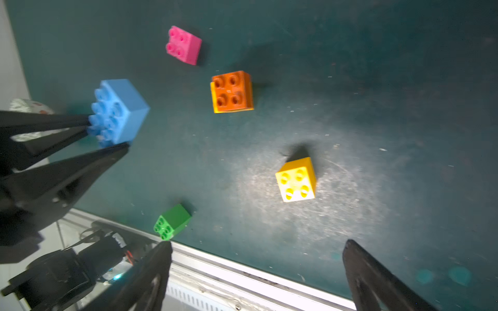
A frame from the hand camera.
Drawing a vertical divider line midway between the green brick located at (172,221) and the yellow lego brick located at (296,179), which side of it is the green brick located at (172,221) on, left or right?
Answer: left
Would a camera move just long enough to touch the green brick located at (172,221) be too short to touch the orange brick located at (230,85)?
Answer: no
Between the claim that the yellow lego brick located at (296,179) is further left than the green brick located at (172,221) and the claim that the green brick located at (172,221) is further left than the yellow lego brick located at (296,179), which is correct, the first claim or the second claim?
Answer: the second claim
First claim: the green brick located at (172,221) is nearer the camera than the yellow lego brick located at (296,179). Second claim: the yellow lego brick located at (296,179) is nearer the camera than the green brick located at (172,221). Which is false, the first claim or the second claim?
Answer: the first claim
